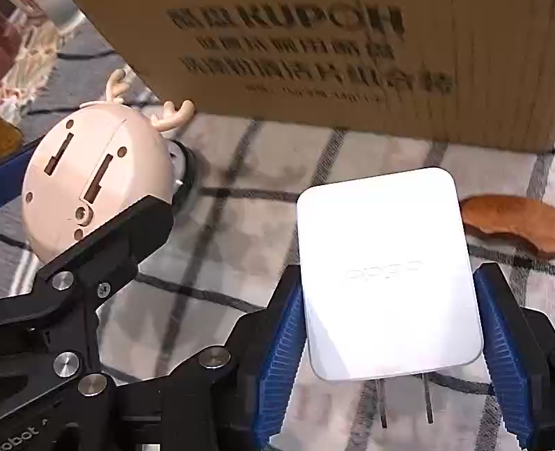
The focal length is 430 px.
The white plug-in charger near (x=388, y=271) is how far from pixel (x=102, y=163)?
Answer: Roughly 10.5 cm.
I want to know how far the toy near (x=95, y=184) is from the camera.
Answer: That's 14.5 cm.
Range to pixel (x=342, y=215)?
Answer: Roughly 11.4 cm.
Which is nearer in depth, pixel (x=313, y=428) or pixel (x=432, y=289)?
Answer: Pixel (x=432, y=289), I think.
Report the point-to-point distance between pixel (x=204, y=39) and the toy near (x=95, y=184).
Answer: Best guess: 8.1 cm.
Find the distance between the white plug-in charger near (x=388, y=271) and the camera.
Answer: I'd say 10.6 cm.
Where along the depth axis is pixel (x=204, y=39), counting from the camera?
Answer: Estimated at 17.7 cm.
